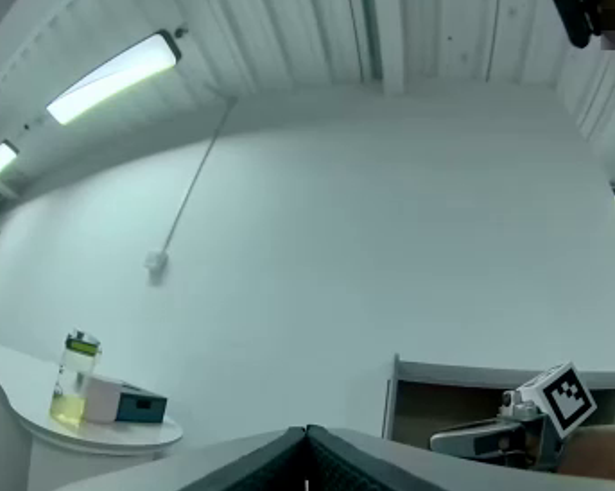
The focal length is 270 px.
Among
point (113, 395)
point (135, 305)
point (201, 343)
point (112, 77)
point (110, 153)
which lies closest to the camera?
point (113, 395)

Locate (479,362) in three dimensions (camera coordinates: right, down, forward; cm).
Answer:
(49.0, 31.3, 64.5)

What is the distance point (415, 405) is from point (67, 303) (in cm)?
172.8

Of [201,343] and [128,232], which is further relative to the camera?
[128,232]

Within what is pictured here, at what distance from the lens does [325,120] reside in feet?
4.475

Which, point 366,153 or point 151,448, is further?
point 366,153

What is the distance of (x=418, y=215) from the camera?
94.4cm

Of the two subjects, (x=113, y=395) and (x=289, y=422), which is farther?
(x=289, y=422)

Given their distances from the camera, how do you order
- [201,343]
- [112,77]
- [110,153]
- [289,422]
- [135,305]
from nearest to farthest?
[289,422]
[201,343]
[135,305]
[112,77]
[110,153]

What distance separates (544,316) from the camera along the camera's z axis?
26.10 inches

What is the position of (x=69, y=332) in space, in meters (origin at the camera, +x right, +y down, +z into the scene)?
(-1.234, 0.403, 1.062)

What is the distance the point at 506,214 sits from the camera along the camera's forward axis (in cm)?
87.2

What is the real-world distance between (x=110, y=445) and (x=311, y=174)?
1.123 metres

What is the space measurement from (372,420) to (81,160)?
121.72 inches

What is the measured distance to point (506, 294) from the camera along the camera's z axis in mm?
727

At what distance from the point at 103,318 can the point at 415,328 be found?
4.319 feet

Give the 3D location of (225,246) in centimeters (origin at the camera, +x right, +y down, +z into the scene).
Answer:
(-33.3, -0.1, 107.5)

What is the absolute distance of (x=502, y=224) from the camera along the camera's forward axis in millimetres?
853

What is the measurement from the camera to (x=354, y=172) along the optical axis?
112.0 centimetres

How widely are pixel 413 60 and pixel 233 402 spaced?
1.850 metres

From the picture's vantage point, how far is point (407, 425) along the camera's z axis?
58.8 centimetres

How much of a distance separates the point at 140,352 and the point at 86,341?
582 millimetres

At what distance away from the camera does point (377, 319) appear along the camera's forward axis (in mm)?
782
